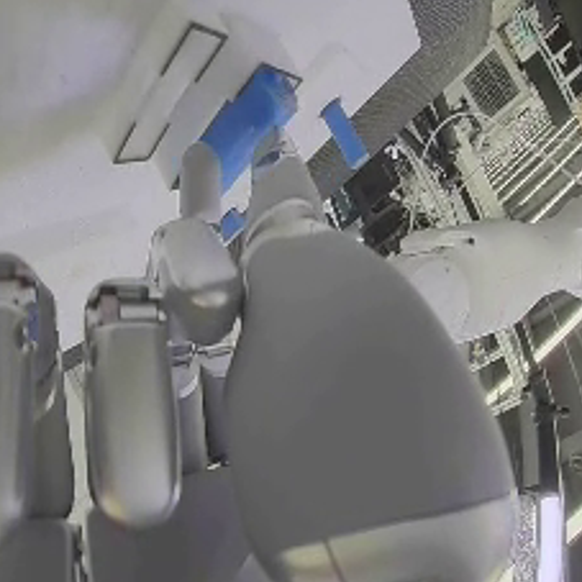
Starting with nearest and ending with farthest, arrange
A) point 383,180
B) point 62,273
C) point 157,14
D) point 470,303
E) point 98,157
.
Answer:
point 157,14 → point 98,157 → point 62,273 → point 470,303 → point 383,180

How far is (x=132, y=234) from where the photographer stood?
211 mm

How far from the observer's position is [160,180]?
7.33 inches

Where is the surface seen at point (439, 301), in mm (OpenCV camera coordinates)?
(173, 11, 384)

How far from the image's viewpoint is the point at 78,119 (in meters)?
0.107

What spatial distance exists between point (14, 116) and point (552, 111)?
12.438ft

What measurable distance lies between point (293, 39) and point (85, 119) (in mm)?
108

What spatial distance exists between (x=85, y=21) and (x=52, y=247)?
11.2 cm

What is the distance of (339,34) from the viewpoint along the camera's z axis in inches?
7.27

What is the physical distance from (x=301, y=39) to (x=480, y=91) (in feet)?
9.032

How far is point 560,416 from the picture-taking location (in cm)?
63.4

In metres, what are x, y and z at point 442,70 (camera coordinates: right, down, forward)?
(0.238, -0.266, 0.462)

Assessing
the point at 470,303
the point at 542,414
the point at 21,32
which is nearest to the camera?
the point at 21,32

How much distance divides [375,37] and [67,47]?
0.691ft

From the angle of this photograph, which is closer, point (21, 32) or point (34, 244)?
point (21, 32)

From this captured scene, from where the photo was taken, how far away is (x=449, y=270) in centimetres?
39.1

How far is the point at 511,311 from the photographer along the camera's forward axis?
408mm

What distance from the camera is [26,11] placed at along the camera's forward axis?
6.2cm

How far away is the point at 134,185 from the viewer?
170 mm

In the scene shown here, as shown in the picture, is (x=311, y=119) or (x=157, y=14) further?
(x=311, y=119)

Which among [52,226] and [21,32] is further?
[52,226]

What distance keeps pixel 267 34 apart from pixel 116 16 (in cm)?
7.7

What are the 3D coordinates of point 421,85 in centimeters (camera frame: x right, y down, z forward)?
(19.5, -23.5, 45.0)
